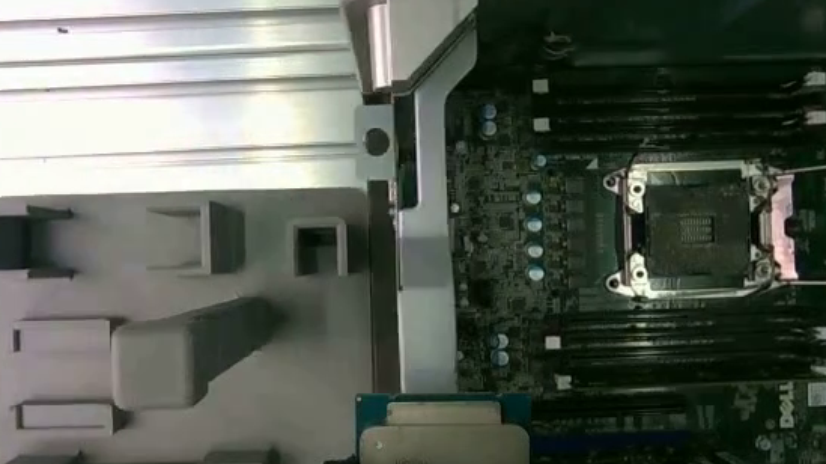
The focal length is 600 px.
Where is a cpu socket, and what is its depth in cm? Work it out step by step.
Pixel: (697, 240)
Edges: (621, 231), (771, 229)
Size in the image = sqrt((771 - 621)^2 + (231 - 229)^2) = 150 px
Real size: about 8.2 cm
Distance from the camera = focal length * real size / size in the image = 600 * 8.2 / 150 = 32.8 cm
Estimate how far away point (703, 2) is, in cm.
23.6
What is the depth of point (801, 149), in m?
0.330
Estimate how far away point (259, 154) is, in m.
0.345
